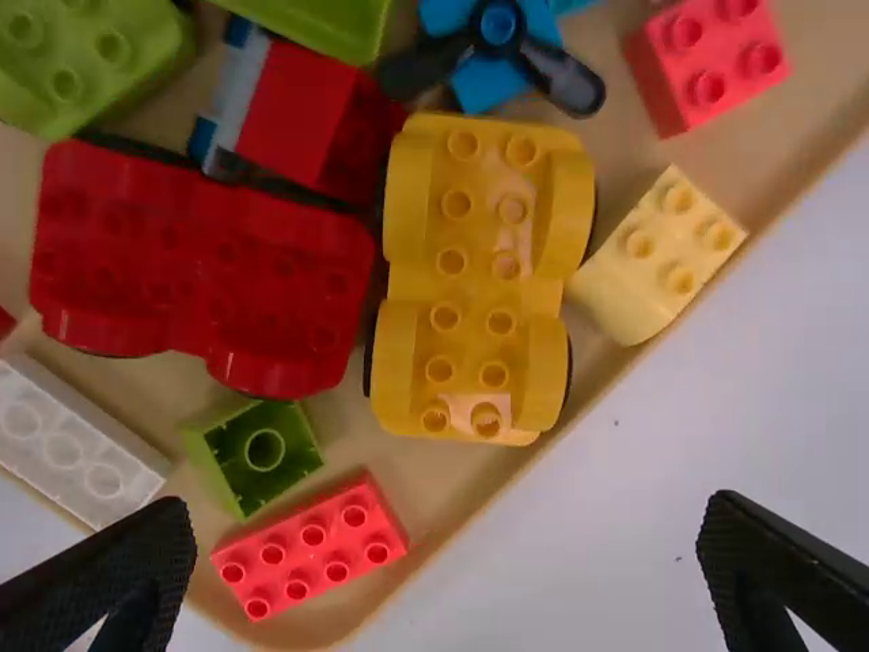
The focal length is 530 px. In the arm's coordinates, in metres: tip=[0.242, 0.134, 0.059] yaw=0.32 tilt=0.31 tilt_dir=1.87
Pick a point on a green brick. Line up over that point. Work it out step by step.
Green brick: at (254, 455)
Going straight down, the gripper lands at: (446, 412)
Offset right in the image ~ -0.061 m
Offset up in the image ~ -0.017 m
Image right, in the arm's axes = (cos(yaw), sin(yaw)) = (cos(0.32), sin(0.32)) = (0.949, 0.315)
Image up, in the arm's axes = (-sin(yaw), cos(yaw)) = (-0.315, 0.949)
Move = offset right * image right + offset up * image up = -0.061 * (0.949, 0.315) + (-0.017) * (-0.315, 0.949) = (-0.053, -0.035) m
New position = tip + move = (0.242, 0.134) + (-0.053, -0.035) = (0.189, 0.099) m
Length of the move = sqrt((-0.053)**2 + (-0.035)**2) = 0.064 m
Already lined up (within 0.02 m)? 0.064 >= 0.02, so no
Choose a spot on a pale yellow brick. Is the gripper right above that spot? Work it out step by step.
Pale yellow brick: at (664, 260)
Going straight down, the gripper lands at: (446, 412)
Offset right in the image ~ 0.064 m
Offset up in the image ~ 0.045 m
Image right, in the arm's axes = (cos(yaw), sin(yaw)) = (cos(0.32), sin(0.32)) = (0.949, 0.315)
Image up, in the arm's axes = (-sin(yaw), cos(yaw)) = (-0.315, 0.949)
Move = offset right * image right + offset up * image up = 0.064 * (0.949, 0.315) + 0.045 * (-0.315, 0.949) = (0.047, 0.063) m
New position = tip + move = (0.242, 0.134) + (0.047, 0.063) = (0.289, 0.197) m
Length of the move = sqrt(0.047**2 + 0.063**2) = 0.079 m
Lined up (within 0.02 m)? 0.079 >= 0.02, so no
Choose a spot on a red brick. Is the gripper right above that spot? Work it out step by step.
Red brick: at (310, 548)
Going straight down, the gripper lands at: (446, 412)
Offset right in the image ~ -0.047 m
Offset up in the image ~ -0.053 m
Image right, in the arm's axes = (cos(yaw), sin(yaw)) = (cos(0.32), sin(0.32)) = (0.949, 0.315)
Image up, in the arm's axes = (-sin(yaw), cos(yaw)) = (-0.315, 0.949)
Move = offset right * image right + offset up * image up = -0.047 * (0.949, 0.315) + (-0.053) * (-0.315, 0.949) = (-0.028, -0.065) m
New position = tip + move = (0.242, 0.134) + (-0.028, -0.065) = (0.214, 0.069) m
Length of the move = sqrt((-0.028)**2 + (-0.065)**2) = 0.071 m
Lined up (within 0.02 m)? 0.071 >= 0.02, so no
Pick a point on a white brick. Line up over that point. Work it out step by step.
White brick: at (75, 440)
Going straight down, the gripper lands at: (446, 412)
Offset right in the image ~ -0.122 m
Offset up in the image ~ -0.013 m
Image right, in the arm's axes = (cos(yaw), sin(yaw)) = (cos(0.32), sin(0.32)) = (0.949, 0.315)
Image up, in the arm's axes = (-sin(yaw), cos(yaw)) = (-0.315, 0.949)
Move = offset right * image right + offset up * image up = -0.122 * (0.949, 0.315) + (-0.013) * (-0.315, 0.949) = (-0.112, -0.051) m
New position = tip + move = (0.242, 0.134) + (-0.112, -0.051) = (0.130, 0.083) m
Length of the move = sqrt((-0.112)**2 + (-0.051)**2) = 0.123 m
Already lined up (within 0.02 m)? 0.123 >= 0.02, so no
